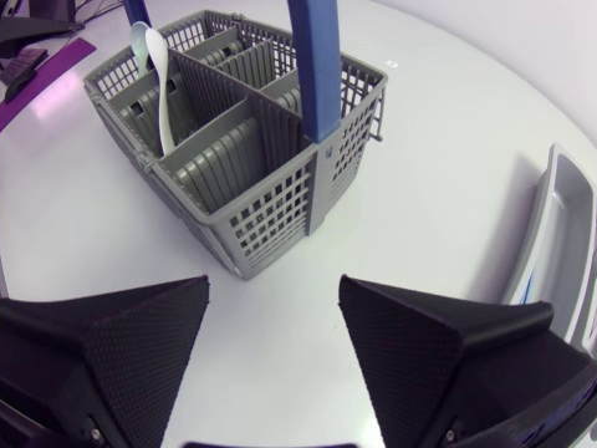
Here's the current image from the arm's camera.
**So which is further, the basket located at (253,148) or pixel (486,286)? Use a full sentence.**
Given the basket located at (253,148) and pixel (486,286), the farther one from the lens is pixel (486,286).

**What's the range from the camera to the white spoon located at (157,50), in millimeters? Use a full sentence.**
In this image, the depth of the white spoon located at (157,50) is roughly 174 millimeters.

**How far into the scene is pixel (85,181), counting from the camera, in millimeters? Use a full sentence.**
Along the camera's viewing axis, pixel (85,181) is 270 millimeters out.

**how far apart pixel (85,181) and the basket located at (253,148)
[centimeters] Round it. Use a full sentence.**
As the crow flies, pixel (85,181) to the basket located at (253,148) is 24 centimeters.

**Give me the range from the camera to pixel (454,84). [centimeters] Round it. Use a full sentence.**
The depth of pixel (454,84) is 35 centimeters.

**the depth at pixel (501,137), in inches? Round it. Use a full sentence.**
From the viewpoint of this photo, pixel (501,137) is 12 inches away.

